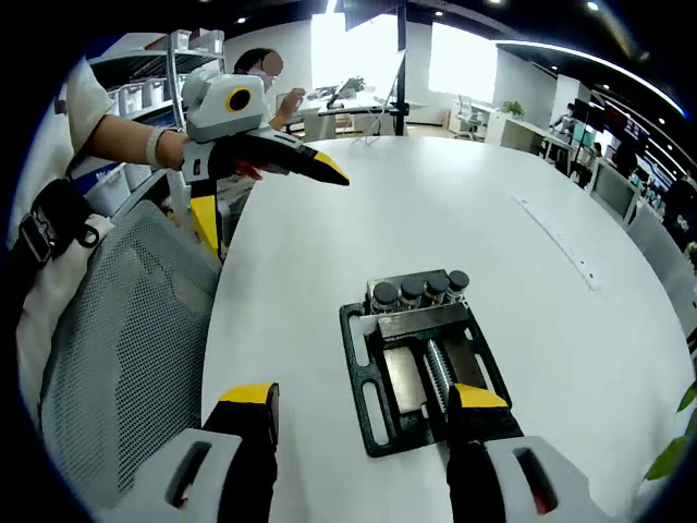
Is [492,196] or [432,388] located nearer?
[432,388]

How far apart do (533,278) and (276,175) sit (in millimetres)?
560

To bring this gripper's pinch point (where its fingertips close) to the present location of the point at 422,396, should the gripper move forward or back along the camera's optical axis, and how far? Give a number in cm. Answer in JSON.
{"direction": "forward", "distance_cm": 3.1}

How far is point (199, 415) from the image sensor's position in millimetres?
183

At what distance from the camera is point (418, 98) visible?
11.475 ft

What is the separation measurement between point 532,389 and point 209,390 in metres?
0.327

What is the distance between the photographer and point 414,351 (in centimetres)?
18.1

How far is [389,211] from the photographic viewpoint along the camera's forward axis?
36.5 centimetres

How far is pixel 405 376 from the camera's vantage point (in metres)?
0.168

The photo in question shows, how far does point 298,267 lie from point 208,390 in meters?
0.184

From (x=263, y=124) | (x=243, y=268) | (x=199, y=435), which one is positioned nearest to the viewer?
(x=199, y=435)

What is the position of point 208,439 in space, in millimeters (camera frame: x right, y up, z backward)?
(-69, -75, -70)

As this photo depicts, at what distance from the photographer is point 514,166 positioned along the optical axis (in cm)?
58.1

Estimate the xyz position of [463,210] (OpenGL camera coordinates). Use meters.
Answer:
(0.187, 0.118, -0.369)

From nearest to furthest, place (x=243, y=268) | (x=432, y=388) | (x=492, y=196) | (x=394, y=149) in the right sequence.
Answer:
(x=432, y=388)
(x=243, y=268)
(x=492, y=196)
(x=394, y=149)

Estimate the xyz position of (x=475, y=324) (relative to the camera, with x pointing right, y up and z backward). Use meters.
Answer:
(0.121, -0.049, -0.214)

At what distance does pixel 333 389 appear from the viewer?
186 millimetres

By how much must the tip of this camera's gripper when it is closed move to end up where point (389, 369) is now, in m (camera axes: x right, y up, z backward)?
(0.021, -0.012, -0.046)

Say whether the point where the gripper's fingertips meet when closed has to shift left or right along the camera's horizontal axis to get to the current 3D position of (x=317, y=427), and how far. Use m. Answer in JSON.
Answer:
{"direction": "left", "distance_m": 0.038}

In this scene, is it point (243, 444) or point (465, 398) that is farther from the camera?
point (465, 398)

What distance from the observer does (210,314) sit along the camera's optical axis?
0.869 ft

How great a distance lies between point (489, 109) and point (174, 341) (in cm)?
488.1

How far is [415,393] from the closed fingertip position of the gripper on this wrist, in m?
0.059

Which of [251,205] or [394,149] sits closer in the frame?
[251,205]

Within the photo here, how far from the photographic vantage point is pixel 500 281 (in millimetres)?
261

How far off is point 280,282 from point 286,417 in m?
0.158

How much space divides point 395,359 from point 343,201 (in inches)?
11.77
